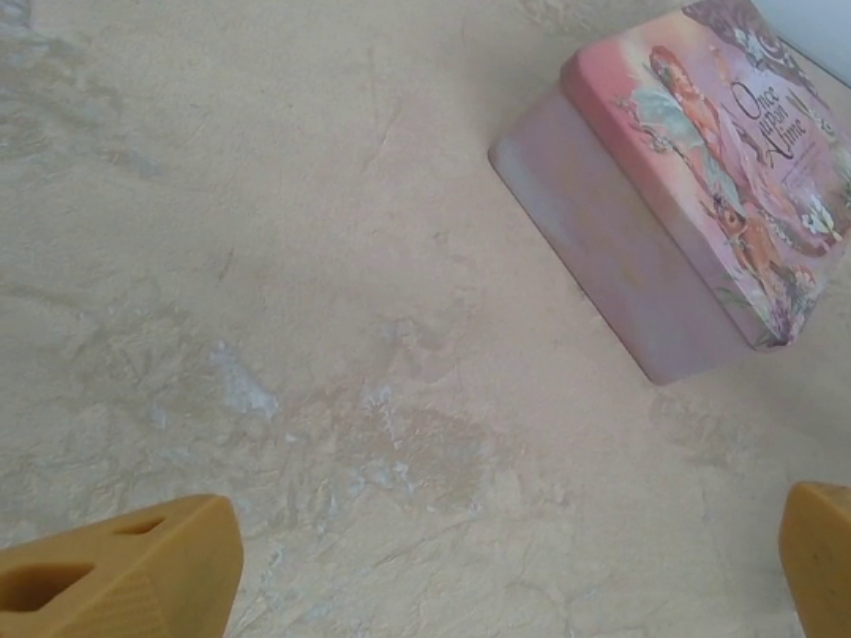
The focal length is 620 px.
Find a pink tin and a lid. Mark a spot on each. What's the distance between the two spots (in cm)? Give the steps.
Pink tin: pixel (686, 169), depth ≈ 30.4 cm
Lid: pixel (728, 141), depth ≈ 34.4 cm
Offset across the image ≈ 4.4 cm
Depth offset = 34.4 - 30.4 = 4.0 cm
Straight-line distance = √(offset across the image² + depth offset²) = √(4.4² + 4.0²) = 5.9 cm
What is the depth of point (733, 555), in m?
0.342
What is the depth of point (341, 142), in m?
0.302
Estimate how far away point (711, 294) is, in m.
0.303
